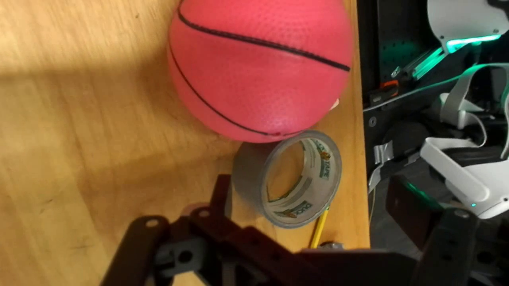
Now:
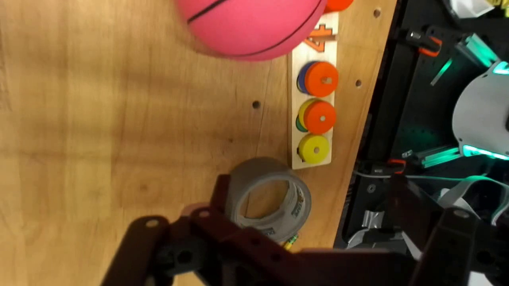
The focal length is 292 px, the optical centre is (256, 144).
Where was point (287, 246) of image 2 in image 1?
[324, 215]
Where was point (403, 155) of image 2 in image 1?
[392, 75]
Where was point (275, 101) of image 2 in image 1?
hidden
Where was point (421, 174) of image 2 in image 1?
[415, 88]
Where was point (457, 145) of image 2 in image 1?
[440, 44]
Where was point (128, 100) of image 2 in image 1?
[71, 115]
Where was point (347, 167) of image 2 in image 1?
[356, 103]
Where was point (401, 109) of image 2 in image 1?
[375, 26]
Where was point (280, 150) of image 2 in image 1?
hidden
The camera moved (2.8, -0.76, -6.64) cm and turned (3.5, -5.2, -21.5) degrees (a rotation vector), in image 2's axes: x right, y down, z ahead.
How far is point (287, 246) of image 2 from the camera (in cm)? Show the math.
Same point in image 1: (324, 215)
Lens distortion: small
Without the rotation = (324, 215) rotated by (-3.5, 5.2, 21.5) degrees = (318, 262)
Shift in x = 318 - 287 = 31 px
Pixels from centre = 318 - 256 = 62 px
Depth = (focal length * move right - pixels from centre * move ahead) / shift = (292 * 2.8 - 62 * (-6.64)) / 31 = (817.6 - (-411.68)) / 31 = 1229.28 / 31 = 39.7 cm
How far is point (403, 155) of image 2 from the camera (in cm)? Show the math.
Same point in image 1: (392, 75)
Lens distortion: small
Without the rotation = (392, 75) rotated by (-3.5, 5.2, 21.5) degrees = (438, 152)
Shift in x = 438 - 403 = 35 px
Pixels from centre = 438 - 256 = 182 px
Depth = (focal length * move right - pixels from centre * move ahead) / shift = (292 * 2.8 - 182 * (-6.64)) / 35 = (817.6 - (-1208.48)) / 35 = 2026.08 / 35 = 57.9 cm
